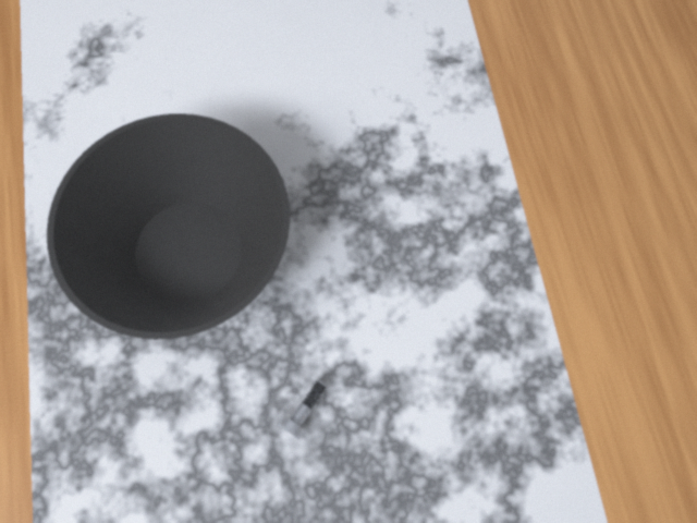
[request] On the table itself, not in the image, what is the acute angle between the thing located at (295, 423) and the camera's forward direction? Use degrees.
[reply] 35°
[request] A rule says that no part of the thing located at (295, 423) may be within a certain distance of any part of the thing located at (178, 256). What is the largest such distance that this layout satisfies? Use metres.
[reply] 0.047 metres
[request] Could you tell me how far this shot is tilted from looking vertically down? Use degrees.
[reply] 19°
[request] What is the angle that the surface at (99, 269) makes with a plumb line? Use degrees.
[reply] 31°
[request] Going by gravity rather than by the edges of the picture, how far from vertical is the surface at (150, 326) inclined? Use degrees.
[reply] 30°
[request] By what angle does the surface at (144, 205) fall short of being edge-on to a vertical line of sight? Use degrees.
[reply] 32°
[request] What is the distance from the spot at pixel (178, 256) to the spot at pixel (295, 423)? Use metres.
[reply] 0.093 metres
